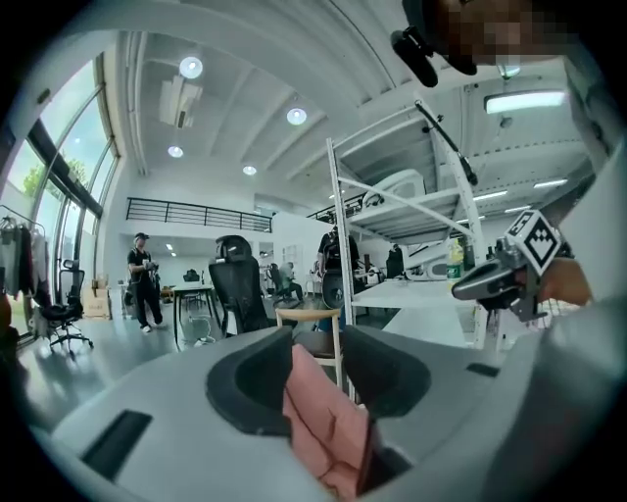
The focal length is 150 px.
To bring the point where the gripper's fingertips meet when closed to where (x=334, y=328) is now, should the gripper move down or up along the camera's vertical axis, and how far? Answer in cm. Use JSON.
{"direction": "down", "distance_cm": 34.9}

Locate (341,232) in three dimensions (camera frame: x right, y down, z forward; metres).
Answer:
(0.138, -0.099, 0.764)

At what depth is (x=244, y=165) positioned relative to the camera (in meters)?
6.057

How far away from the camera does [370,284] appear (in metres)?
3.148

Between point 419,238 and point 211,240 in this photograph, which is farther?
point 211,240

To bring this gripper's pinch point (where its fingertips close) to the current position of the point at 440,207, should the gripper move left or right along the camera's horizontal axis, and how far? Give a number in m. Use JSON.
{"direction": "right", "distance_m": 0.623}

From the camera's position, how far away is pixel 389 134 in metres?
0.627

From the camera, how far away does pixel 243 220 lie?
19.829 feet

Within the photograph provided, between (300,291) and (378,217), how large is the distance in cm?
361.5

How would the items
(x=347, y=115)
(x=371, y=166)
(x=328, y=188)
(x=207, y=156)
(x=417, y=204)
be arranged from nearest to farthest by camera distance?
(x=417, y=204) < (x=371, y=166) < (x=347, y=115) < (x=207, y=156) < (x=328, y=188)

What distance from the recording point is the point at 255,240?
6.274 metres

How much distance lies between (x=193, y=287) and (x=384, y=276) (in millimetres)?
3501

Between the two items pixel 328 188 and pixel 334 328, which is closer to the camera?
pixel 334 328

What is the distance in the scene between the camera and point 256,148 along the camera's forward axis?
534.4 cm

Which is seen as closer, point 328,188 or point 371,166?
point 371,166

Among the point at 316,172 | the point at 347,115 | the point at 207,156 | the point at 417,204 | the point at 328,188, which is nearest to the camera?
the point at 417,204

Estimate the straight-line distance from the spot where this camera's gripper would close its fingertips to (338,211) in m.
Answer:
0.728

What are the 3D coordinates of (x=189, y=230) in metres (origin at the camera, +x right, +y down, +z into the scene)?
(-4.612, -0.764, 4.450)

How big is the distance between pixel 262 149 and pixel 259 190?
1.931 meters

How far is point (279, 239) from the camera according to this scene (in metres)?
6.107

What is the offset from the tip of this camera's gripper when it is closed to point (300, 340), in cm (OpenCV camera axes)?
(-11.2, 57.7, 83.9)

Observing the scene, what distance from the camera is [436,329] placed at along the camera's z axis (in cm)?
82.6

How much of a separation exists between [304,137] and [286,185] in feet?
10.103

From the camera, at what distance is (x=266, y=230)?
6.898 m

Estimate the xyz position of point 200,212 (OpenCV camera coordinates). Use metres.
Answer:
(-4.426, -1.523, 4.768)

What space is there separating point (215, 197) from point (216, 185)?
53.7 cm

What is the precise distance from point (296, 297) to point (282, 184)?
6187mm
